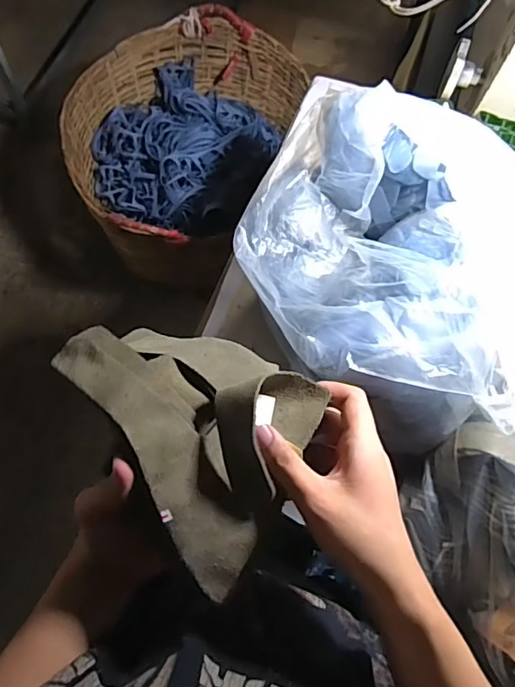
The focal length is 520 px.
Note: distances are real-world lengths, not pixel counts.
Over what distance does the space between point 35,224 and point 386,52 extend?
57.28 inches

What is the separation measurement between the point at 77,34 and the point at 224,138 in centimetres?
106.2

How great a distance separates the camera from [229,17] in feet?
4.406

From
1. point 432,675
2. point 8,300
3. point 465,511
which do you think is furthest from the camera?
point 8,300

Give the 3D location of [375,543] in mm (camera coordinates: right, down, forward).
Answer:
(74, 125, 323)

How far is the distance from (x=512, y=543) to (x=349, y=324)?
24.0 cm

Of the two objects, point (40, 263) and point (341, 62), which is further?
point (341, 62)

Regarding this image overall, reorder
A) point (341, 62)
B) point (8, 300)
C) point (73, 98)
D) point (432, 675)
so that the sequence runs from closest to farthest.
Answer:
point (432, 675) → point (73, 98) → point (8, 300) → point (341, 62)

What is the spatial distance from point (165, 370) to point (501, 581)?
37.8cm

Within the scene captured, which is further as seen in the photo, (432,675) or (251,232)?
(251,232)

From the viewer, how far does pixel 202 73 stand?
149.5cm

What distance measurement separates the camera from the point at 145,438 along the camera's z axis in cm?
33.3

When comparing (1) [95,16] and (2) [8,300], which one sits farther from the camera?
(1) [95,16]

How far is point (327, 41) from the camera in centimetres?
193.0

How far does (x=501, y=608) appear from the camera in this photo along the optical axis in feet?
1.584

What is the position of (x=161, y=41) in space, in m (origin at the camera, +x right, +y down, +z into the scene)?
(-0.258, -0.813, 1.394)

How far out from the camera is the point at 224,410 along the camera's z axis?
13.49 inches

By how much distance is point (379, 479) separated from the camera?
0.345 m

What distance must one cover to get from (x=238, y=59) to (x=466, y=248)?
121.7cm

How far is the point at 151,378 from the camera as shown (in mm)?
355

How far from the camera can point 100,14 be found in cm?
201.5

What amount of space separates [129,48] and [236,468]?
1.397 m

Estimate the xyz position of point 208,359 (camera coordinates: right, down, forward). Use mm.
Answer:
(-35, 12, 375)
